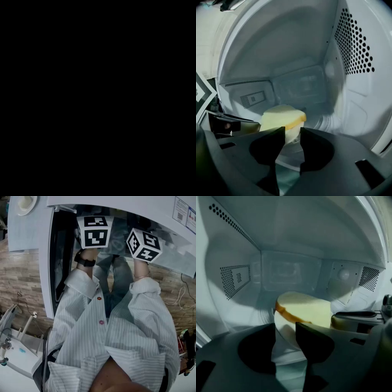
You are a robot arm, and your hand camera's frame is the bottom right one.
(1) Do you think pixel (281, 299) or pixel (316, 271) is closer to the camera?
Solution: Pixel (281, 299)
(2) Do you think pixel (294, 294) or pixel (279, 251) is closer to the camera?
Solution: Pixel (294, 294)
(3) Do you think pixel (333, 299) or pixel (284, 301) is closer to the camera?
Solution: Pixel (284, 301)
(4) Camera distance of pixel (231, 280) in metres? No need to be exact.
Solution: 0.08 meters
